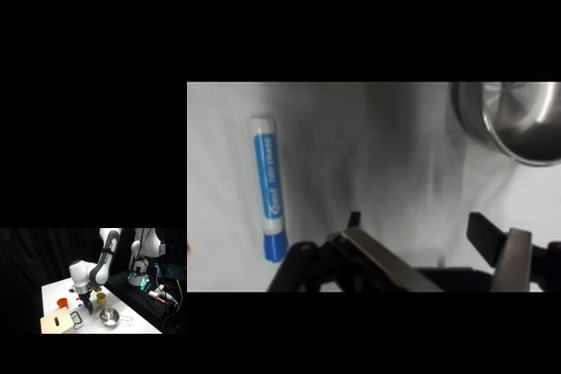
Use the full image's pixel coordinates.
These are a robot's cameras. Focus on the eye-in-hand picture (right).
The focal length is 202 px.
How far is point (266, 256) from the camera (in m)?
0.181
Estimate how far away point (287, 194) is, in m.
0.184
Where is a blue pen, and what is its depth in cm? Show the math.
Location: (269, 186)
Opposite edges: (262, 119), (277, 262)
Size in the image = √((277 - 262)² + (262 - 119)²) = 144 px
True size ≈ 12.2 cm
Depth = focal length · true size / size in the image = 202 · 12.2 / 144 = 17.1 cm
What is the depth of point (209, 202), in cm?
17.3
